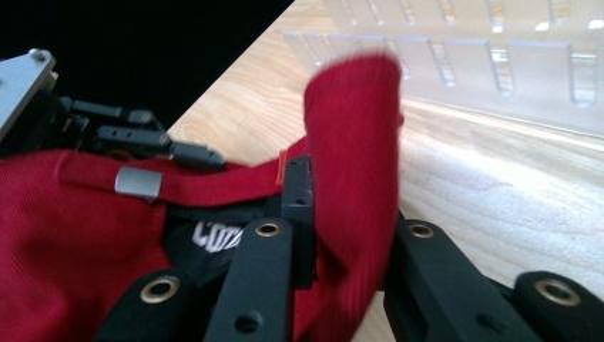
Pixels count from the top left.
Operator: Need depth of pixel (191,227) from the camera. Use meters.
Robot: 0.149
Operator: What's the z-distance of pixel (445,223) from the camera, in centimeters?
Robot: 20.1
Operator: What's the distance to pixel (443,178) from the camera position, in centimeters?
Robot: 21.8
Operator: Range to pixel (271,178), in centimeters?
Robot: 15.9
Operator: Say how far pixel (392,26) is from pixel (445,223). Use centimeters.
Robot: 20.9
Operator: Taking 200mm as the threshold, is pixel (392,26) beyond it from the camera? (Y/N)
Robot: Y
